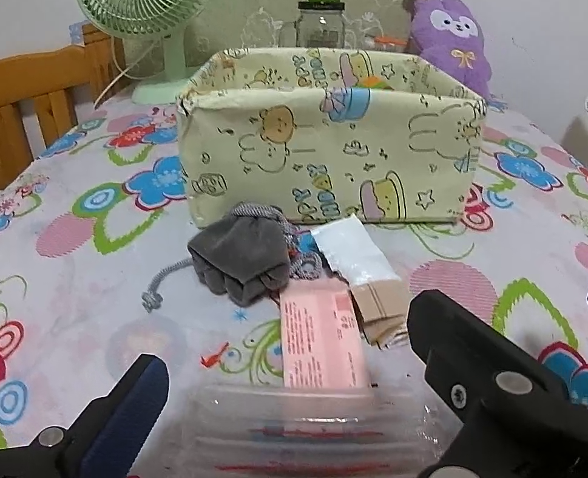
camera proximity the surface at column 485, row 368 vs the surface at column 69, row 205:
the surface at column 485, row 368
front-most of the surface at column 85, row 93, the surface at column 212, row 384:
the surface at column 212, row 384
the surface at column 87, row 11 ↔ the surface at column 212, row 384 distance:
52 cm
